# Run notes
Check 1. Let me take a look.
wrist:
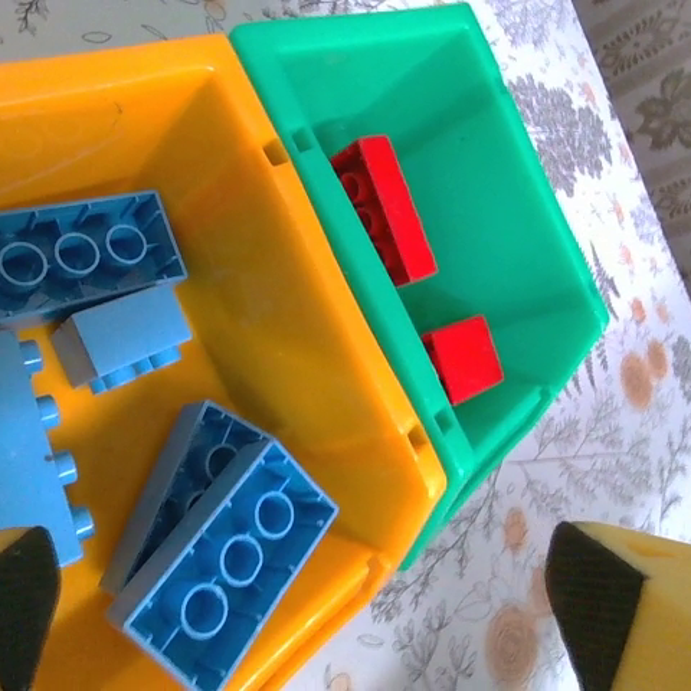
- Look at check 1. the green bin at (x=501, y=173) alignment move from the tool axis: Right: 8.3cm, up: 3.6cm
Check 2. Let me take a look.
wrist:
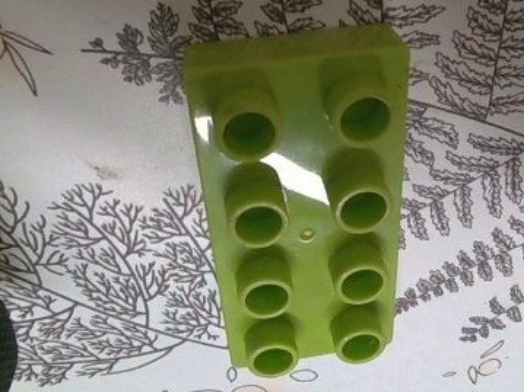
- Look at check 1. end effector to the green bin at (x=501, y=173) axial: 16.3cm
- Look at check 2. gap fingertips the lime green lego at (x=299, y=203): 2.1cm
